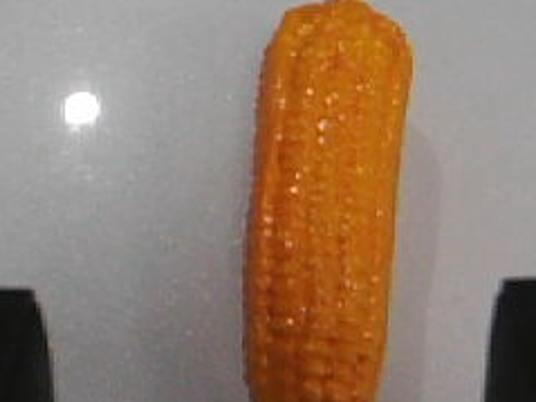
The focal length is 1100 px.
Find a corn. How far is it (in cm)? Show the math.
Location: (335, 75)
Edge pixels: (246, 230), (394, 244)
Size in pixels = √((394 − 246)² + (244 − 230)²) = 149 px
Physical size ≈ 4.0 cm
Depth = focal length × physical size / size in pixels = 1100 × 4.0 / 149 = 29.5 cm
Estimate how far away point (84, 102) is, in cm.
36.4
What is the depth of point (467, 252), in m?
0.332
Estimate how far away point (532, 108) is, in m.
0.356
